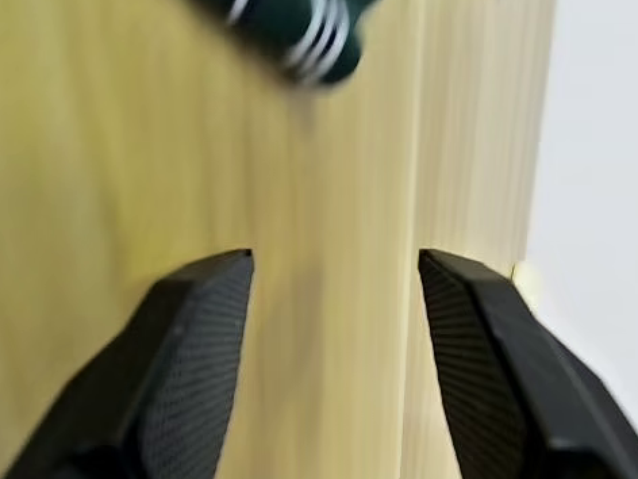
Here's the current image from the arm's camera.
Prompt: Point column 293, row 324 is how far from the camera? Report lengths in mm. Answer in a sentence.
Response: The estimated depth of point column 293, row 324 from the camera is 141 millimetres.

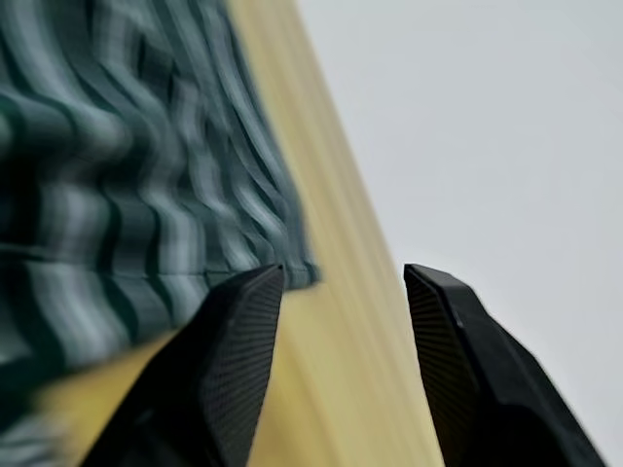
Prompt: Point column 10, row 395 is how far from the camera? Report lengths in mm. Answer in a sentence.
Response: The estimated depth of point column 10, row 395 from the camera is 93 millimetres.

